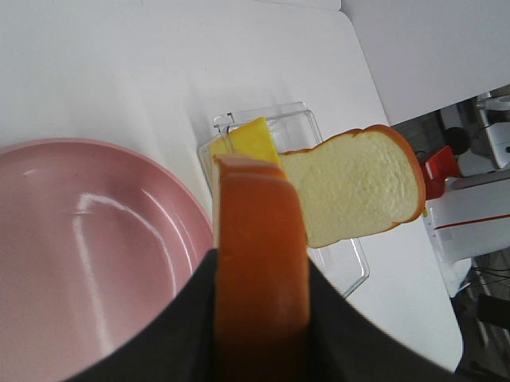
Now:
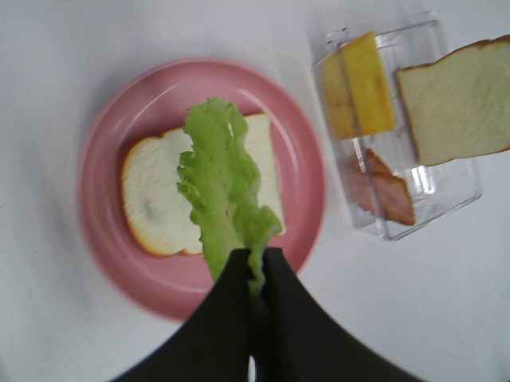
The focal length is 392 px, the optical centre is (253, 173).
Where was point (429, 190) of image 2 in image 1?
hidden
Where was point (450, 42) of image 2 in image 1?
[317, 130]
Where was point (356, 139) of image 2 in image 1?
hidden
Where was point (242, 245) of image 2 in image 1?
moved
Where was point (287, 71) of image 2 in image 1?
[170, 154]
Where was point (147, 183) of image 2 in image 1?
out of view
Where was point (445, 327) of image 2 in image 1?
out of view
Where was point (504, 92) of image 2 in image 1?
[381, 175]
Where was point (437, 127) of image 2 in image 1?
[322, 210]
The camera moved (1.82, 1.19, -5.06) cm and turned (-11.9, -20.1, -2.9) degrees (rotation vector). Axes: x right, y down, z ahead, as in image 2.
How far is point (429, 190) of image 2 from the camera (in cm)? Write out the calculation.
In image 1: hidden, so can't triangulate
Depth by eye ≈ 45.4 cm
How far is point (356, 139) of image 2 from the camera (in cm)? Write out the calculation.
In image 1: hidden, so can't triangulate
Depth by eye ≈ 36.2 cm
